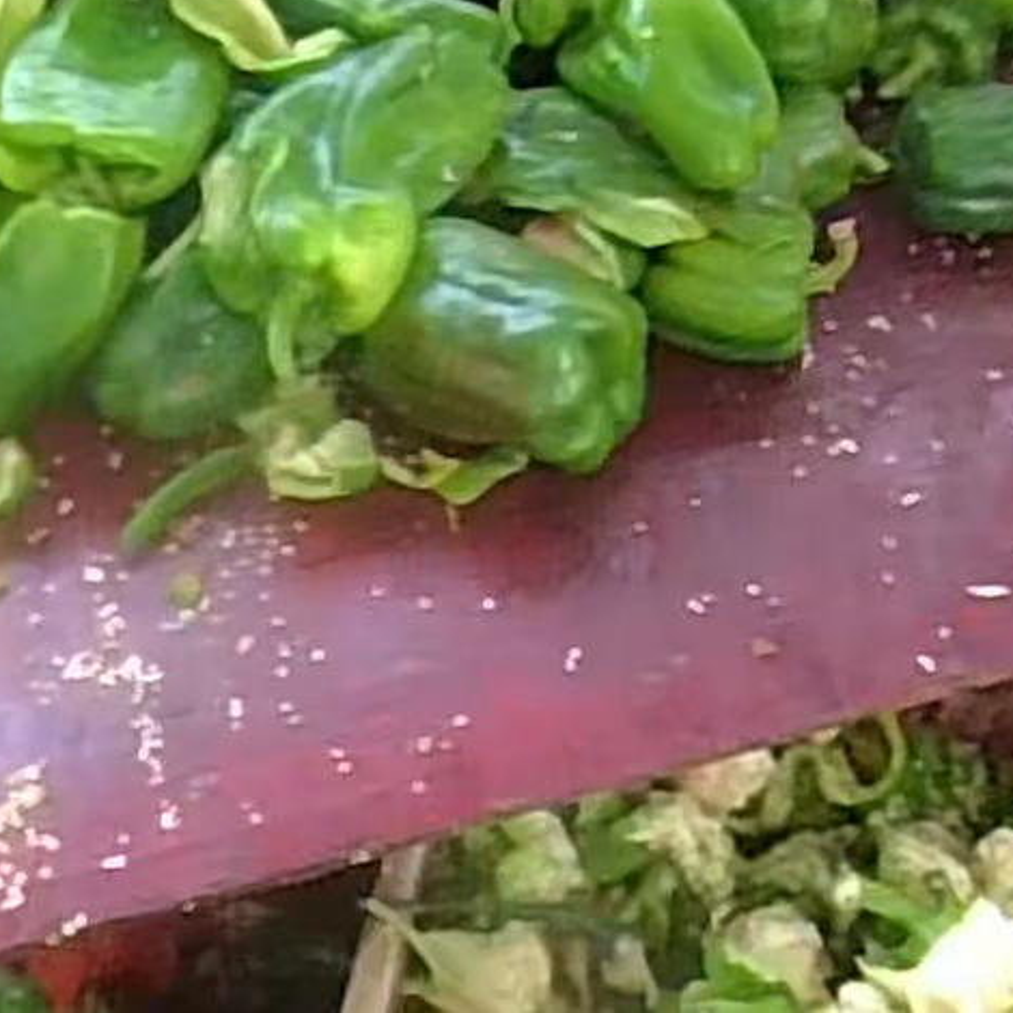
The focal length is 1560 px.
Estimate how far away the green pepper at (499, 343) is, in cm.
68.9
